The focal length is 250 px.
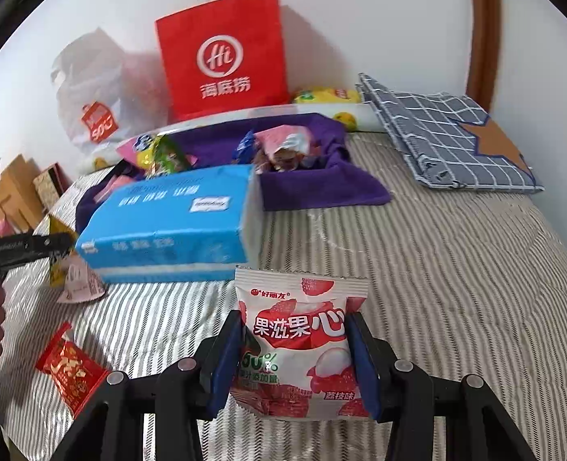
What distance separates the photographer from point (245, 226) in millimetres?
154

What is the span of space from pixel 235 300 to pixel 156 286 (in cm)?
7.5

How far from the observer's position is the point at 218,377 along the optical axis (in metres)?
0.07

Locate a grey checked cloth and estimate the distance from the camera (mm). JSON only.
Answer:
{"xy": [445, 140], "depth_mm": 298}

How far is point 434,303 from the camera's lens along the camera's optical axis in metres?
0.15

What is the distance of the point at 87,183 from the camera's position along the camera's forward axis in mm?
400

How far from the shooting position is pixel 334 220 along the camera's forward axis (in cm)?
22.6

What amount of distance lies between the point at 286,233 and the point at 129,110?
43.0cm

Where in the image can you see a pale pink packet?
(80, 282)

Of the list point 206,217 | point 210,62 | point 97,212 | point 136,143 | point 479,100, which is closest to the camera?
point 206,217

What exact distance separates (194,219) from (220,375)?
4.21 inches

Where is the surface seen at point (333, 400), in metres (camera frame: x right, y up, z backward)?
(0.020, -0.067, -0.082)

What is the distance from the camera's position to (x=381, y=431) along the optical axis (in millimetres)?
95

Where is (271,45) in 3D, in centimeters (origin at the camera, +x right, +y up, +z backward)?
(-2.5, 31.9, -34.1)

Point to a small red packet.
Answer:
(71, 371)

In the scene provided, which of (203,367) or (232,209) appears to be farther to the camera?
(232,209)

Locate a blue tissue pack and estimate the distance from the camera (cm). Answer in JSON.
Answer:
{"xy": [173, 217], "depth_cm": 15.7}

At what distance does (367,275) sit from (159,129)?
0.44 meters

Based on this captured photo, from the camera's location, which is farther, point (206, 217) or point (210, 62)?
point (210, 62)

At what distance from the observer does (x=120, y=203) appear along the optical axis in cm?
18.1

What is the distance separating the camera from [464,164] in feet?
0.83
